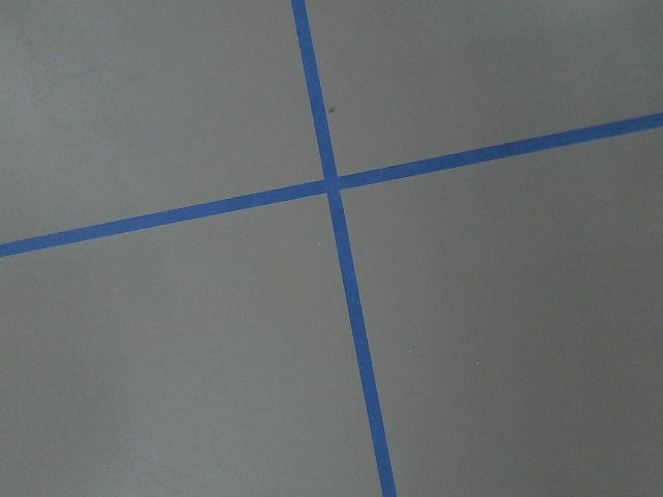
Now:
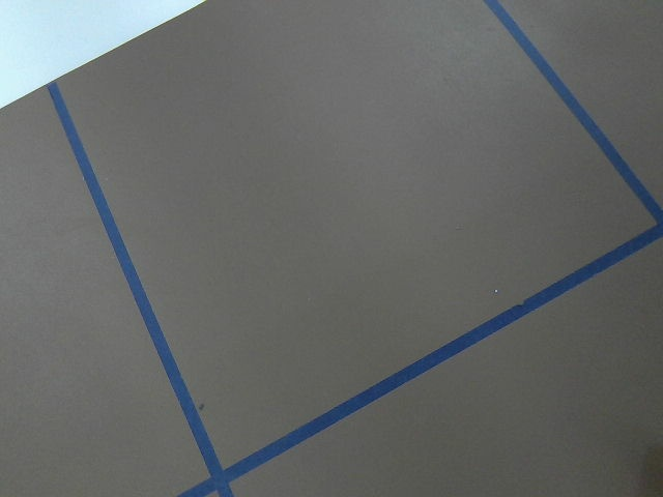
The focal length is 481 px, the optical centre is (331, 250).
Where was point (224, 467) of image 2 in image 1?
[339, 174]
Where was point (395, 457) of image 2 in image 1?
[515, 215]
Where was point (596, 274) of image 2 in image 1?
out of view
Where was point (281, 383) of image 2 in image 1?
[421, 110]
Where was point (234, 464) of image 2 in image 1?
[352, 174]
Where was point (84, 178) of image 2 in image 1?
out of view
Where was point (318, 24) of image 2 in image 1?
out of view
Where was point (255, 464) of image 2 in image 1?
[371, 180]
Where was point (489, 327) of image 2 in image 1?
[661, 119]
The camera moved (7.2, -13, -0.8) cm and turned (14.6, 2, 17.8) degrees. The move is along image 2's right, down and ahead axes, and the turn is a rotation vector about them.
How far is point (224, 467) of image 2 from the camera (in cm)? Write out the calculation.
In image 1: (339, 174)
Lens distortion: small
Without the rotation = (339, 174) rotated by (-14.6, -2, -17.8) degrees = (318, 299)
Shift in y = 299 - 467 = -168 px
Pixels from centre = 299 - 250 = 49 px
Depth = (focal length * move down - pixels from centre * move ahead) / shift = (481 * (-13) - 49 * (-0.8)) / (-168) = (-6253 - (-39.2)) / (-168) = -6213.8 / (-168) = 37.0 cm
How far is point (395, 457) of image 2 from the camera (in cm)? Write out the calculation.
In image 1: (515, 215)
Lens distortion: small
Without the rotation = (515, 215) rotated by (-14.6, -2, -17.8) degrees = (496, 284)
Shift in y = 284 - 457 = -173 px
Pixels from centre = 284 - 250 = 34 px
Depth = (focal length * move down - pixels from centre * move ahead) / shift = (481 * (-13) - 34 * (-0.8)) / (-173) = (-6253 - (-27.2)) / (-173) = -6225.8 / (-173) = 36.0 cm
